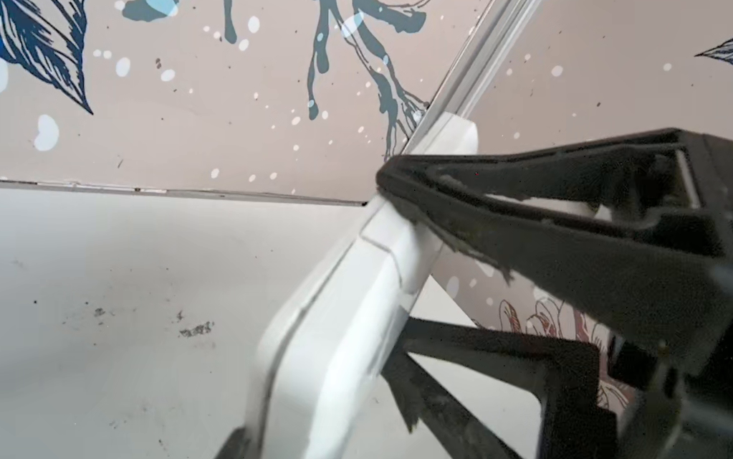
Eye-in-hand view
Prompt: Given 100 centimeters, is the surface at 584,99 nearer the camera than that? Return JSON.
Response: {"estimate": true}

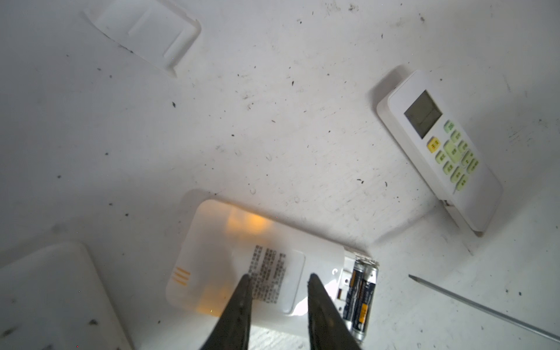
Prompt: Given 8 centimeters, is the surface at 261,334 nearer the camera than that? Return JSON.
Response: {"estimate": false}

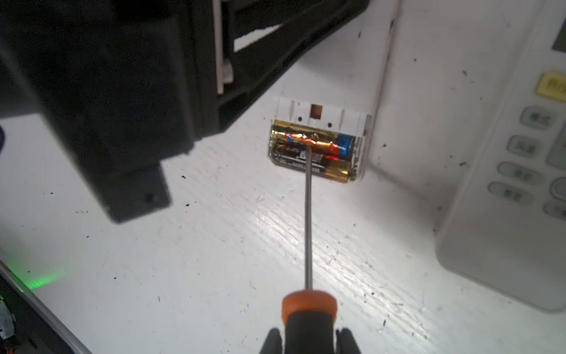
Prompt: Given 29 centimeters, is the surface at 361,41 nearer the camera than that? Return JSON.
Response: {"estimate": true}

